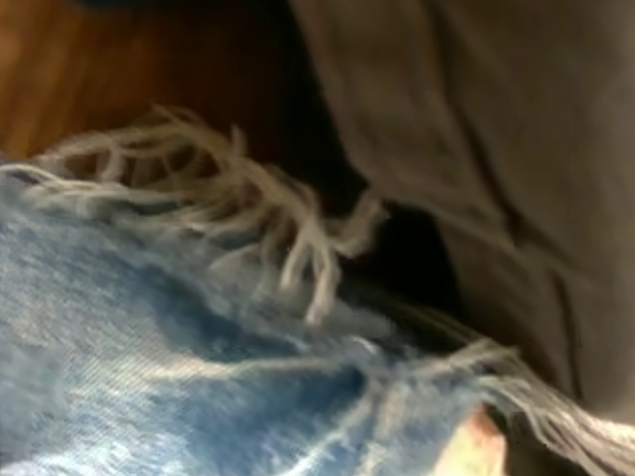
### Farther one, the spot at pixel column 348, row 244 or the spot at pixel column 394, row 51?
The spot at pixel column 348, row 244.

### what is distance of the spot at pixel column 344, row 326 to the camera
(Unit: mm)
~85 millimeters.

### camera to the spot at pixel column 525, row 392 distance pls
(Unit: mm)
~76 millimeters.

### camera to the spot at pixel column 11, row 336 distance pls
(Unit: mm)
~87 millimeters.

